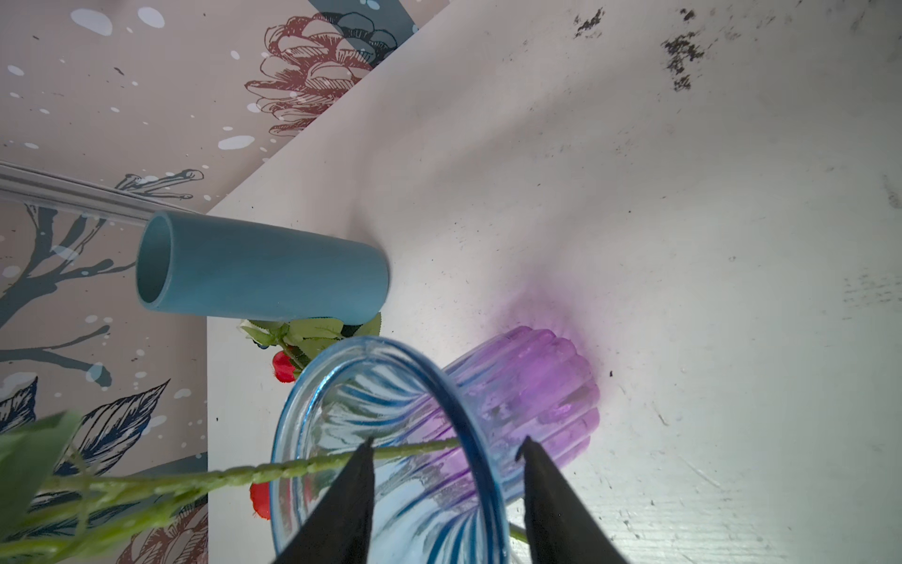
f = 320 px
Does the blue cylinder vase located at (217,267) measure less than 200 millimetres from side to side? Yes
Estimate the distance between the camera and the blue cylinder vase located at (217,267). 241 millimetres
